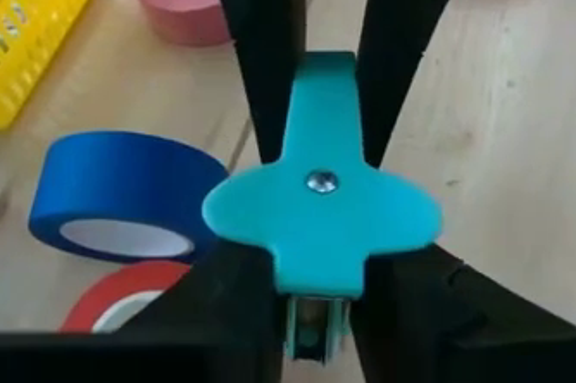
Suppose a depth sensor's output is colored so far things are bright and near things are dark. Which of the pink tape roll near <183, 11> or the blue tape roll near <126, 182> shows up brighter? -> the pink tape roll
Viewed in portrait after a clockwise quarter-turn, does the blue tape roll near <126, 182> lie toward the bottom or top? -> top
